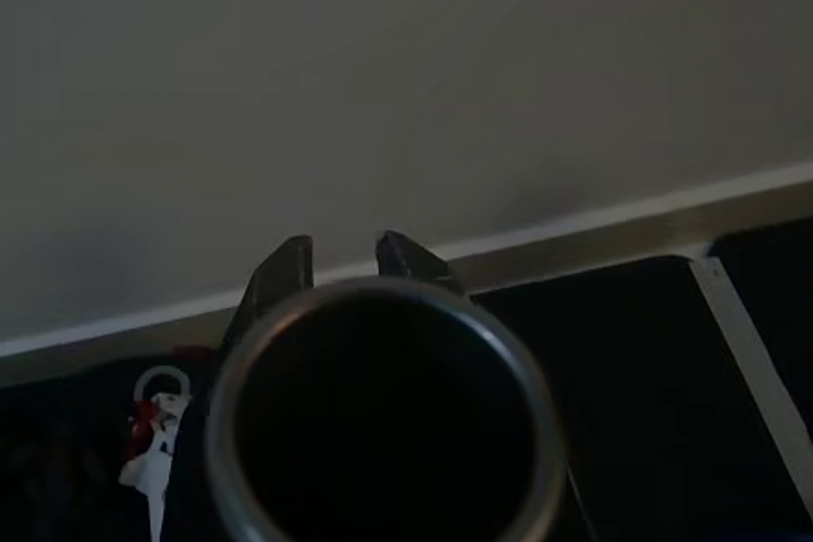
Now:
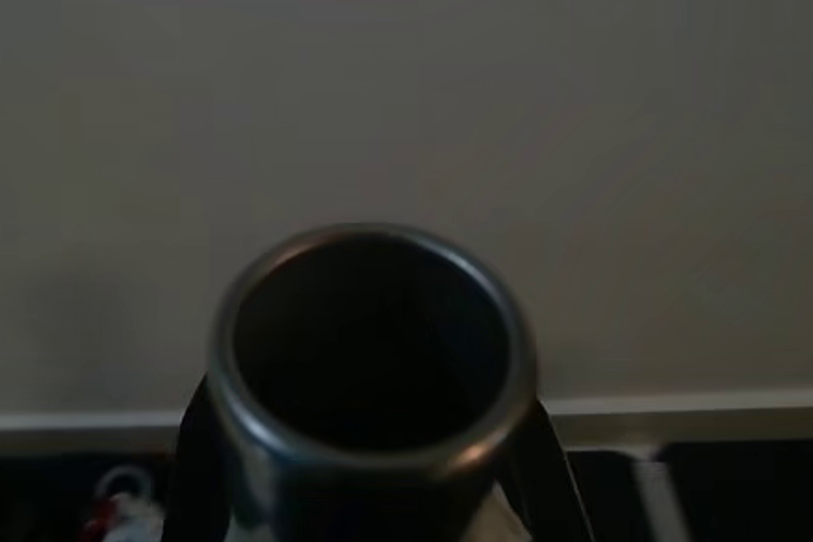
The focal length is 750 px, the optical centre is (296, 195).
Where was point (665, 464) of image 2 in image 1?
[718, 259]
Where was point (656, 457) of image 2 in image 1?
[709, 253]
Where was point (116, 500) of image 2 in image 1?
[156, 401]
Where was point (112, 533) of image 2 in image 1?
[159, 434]
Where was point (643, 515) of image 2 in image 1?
[705, 313]
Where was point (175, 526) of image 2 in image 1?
on the gripper
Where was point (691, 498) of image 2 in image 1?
[753, 287]
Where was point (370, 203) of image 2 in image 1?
[364, 5]
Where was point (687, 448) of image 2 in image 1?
[742, 237]
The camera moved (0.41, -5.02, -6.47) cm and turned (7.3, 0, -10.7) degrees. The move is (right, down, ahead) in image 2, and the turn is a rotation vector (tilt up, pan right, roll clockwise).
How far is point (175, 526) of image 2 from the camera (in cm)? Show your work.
Same point in image 1: it moves with the camera, so can't triangulate
Depth ≈ 7.1 cm
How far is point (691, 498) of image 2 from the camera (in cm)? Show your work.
Same point in image 1: (753, 287)
Lens distortion: small
Without the rotation = (753, 287) rotated by (-7.3, 0, 10.7) degrees = (733, 473)
Shift in x = 733 − 691 = 42 px
Pixels from centre = 733 − 296 = 437 px
Depth = (focal length × move right − pixels from centre × move ahead) ÷ shift = (750 × 0.41 − 437 × (-6.47)) ÷ 42 = (307.5 − (-2827.39)) ÷ 42 = 3134.89 ÷ 42 = 74.6 cm
